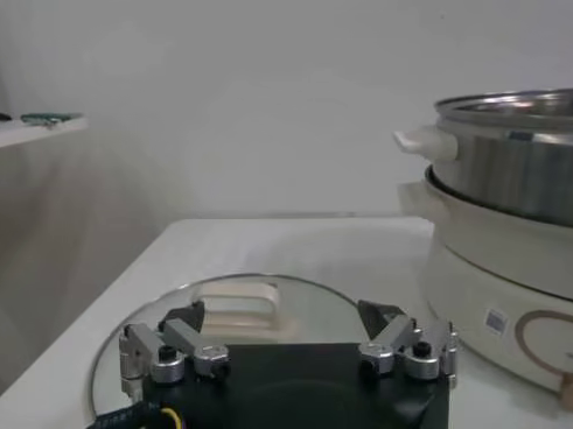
> What distance separates point [275, 313] from the camera?
(A) 14 in
(B) 5 in
(C) 24 in
(D) 9 in
(A) 14 in
> does the camera sit more than 42 in from point [535, 92]
(A) Yes
(B) No
(B) No
> Point [8, 409] and point [151, 49]: which is further from the camera?
(A) point [151, 49]
(B) point [8, 409]
(A) point [151, 49]
> Identify the one closer to the camera: point [295, 44] or point [439, 274].
(A) point [439, 274]
(B) point [295, 44]
(A) point [439, 274]
> How far off is point [535, 92] from point [295, 44]?
(A) 1 in
(B) 14 in
(C) 3 in
(D) 6 in
(B) 14 in
> How far is it from point [151, 49] over to point [385, 389]?
(A) 27 in
(B) 143 in
(C) 83 in
(D) 48 in
(A) 27 in
> Does point [385, 389] lie beyond 10 in of the camera?
(A) No
(B) Yes
(A) No
